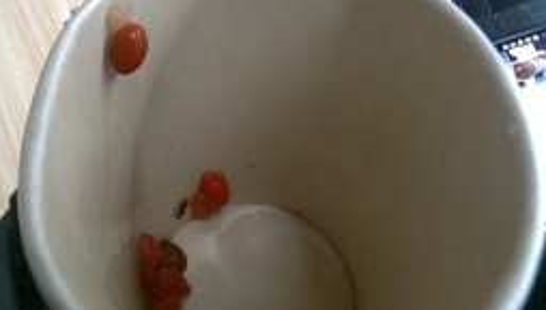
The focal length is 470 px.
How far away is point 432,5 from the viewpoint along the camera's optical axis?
8.8cm

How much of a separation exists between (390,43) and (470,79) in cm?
1.8

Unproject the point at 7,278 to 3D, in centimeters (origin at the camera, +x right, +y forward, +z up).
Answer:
(-3.4, 5.8, -1.6)

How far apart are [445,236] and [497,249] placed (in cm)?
1.6

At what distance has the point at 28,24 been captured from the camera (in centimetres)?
33.8

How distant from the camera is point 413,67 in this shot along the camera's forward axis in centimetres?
9.5

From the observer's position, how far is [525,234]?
0.071m

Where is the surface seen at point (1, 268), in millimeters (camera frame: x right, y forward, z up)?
(-36, 60, -15)

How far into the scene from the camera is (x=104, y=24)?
0.081 meters

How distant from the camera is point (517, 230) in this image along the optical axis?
0.235ft

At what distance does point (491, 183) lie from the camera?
0.081 m

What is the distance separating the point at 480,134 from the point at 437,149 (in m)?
0.011

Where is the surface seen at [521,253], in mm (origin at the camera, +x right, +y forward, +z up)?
(33, 69, -13)

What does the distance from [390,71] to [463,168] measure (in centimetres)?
2.4

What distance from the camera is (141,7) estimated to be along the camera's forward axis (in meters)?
0.087

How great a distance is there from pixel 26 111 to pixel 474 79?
0.320 metres

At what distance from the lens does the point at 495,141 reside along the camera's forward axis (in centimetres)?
8.1
